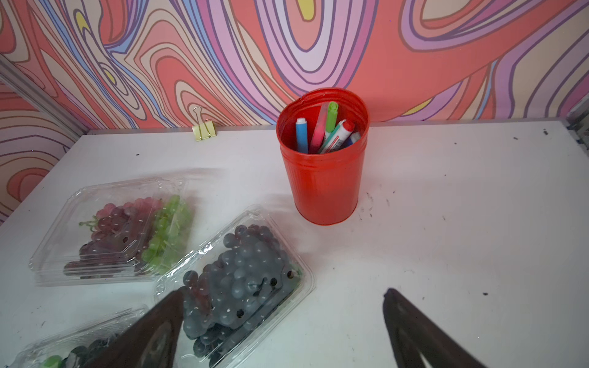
farthest of the surface at (x=502, y=75) and the surface at (x=444, y=351):
The surface at (x=502, y=75)
camera range to the surface at (x=436, y=266):
267 millimeters
point-to-point distance the surface at (x=444, y=351)–the surface at (x=502, y=75):
464 millimeters
the surface at (x=383, y=127) depth (from camera):
415 millimeters
the surface at (x=69, y=284) z-depth:
362 millimeters
camera depth of the surface at (x=205, y=71):
442 millimeters
